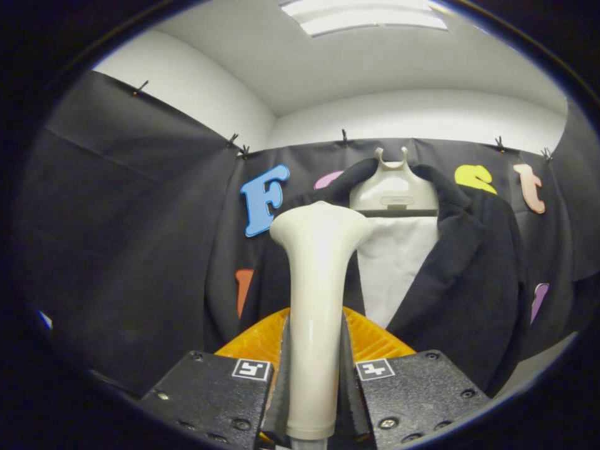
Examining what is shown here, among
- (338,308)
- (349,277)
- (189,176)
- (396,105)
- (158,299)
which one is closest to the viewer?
(338,308)

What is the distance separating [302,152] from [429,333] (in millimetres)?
979

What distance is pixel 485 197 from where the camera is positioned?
7.61 inches

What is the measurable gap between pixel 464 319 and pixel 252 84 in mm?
2095

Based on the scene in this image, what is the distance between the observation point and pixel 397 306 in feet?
0.622

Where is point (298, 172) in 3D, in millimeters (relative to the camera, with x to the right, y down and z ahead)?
(-10, -276, 890)

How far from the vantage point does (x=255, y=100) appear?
1.514 metres

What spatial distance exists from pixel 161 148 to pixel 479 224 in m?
0.972

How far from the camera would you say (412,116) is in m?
0.898

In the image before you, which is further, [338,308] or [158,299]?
[158,299]

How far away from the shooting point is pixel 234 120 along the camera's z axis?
1322 millimetres

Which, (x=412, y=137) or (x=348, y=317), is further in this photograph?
(x=412, y=137)

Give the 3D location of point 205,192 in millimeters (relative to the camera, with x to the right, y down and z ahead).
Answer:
(-428, -165, 824)

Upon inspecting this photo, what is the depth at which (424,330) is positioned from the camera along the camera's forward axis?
0.150 metres

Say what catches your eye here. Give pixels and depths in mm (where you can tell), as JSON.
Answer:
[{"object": "cream plastic hanger-form", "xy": [393, 187]}, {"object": "white panel", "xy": [397, 262], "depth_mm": 217}]

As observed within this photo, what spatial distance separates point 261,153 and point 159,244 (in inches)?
29.36

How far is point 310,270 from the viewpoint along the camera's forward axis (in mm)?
126

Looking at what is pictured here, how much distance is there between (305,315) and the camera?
10.7 centimetres
